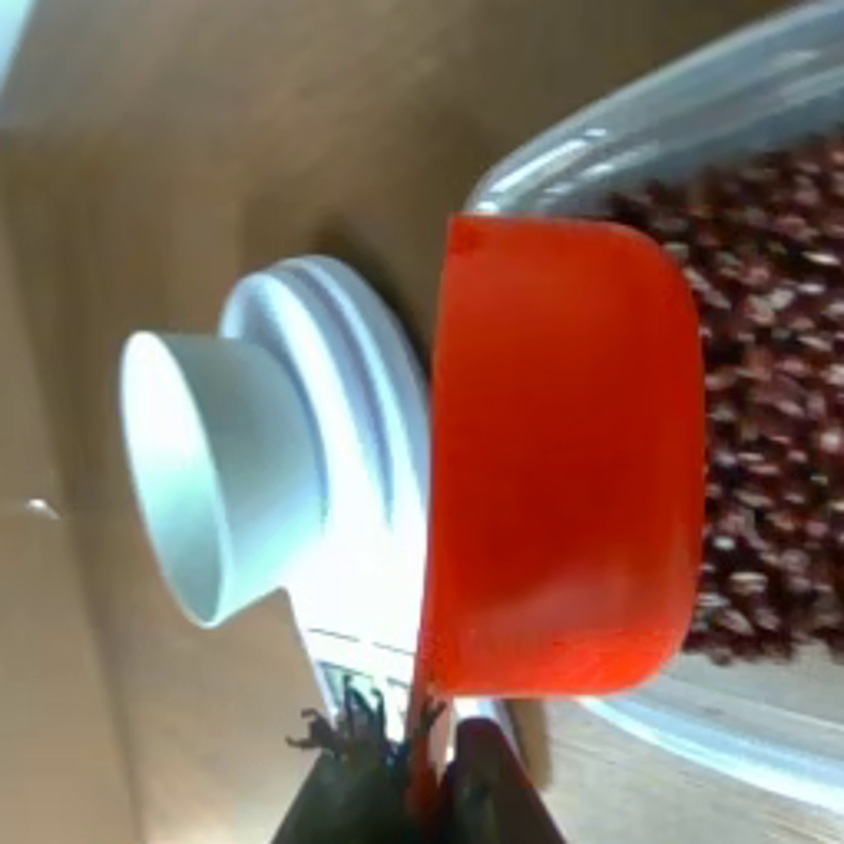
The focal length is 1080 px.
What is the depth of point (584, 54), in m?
0.300
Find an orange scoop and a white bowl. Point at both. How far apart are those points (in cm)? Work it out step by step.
Orange scoop: pixel (567, 362), depth ≈ 12.1 cm
White bowl: pixel (216, 415), depth ≈ 38.4 cm
Gap in the image plane ≈ 9.5 cm
Depth gap = 38.4 - 12.1 = 26.3 cm
Straight-line distance = sqrt(gap in the image plane^2 + depth gap^2) = sqrt(9.5^2 + 26.3^2) = 28.0 cm
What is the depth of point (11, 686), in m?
1.130
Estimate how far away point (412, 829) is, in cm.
7.7
